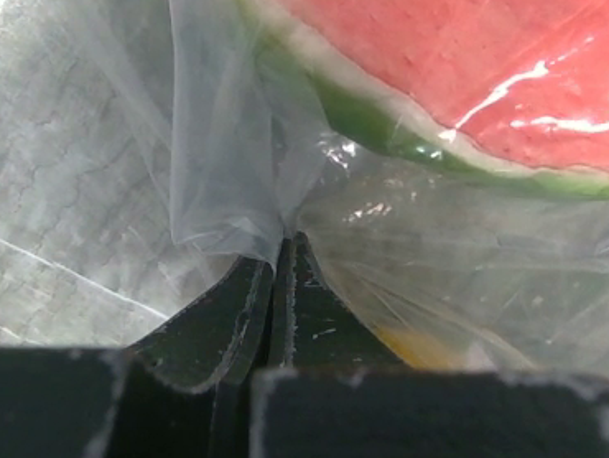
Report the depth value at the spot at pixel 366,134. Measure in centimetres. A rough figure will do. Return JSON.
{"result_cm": 14}

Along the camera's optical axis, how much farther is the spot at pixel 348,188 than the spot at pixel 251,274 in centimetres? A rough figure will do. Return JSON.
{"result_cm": 4}

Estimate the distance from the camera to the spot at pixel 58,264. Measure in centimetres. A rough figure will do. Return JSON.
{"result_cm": 15}

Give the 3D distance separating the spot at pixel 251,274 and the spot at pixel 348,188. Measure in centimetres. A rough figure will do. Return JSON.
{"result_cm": 5}

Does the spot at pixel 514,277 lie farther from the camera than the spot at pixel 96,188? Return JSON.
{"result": true}

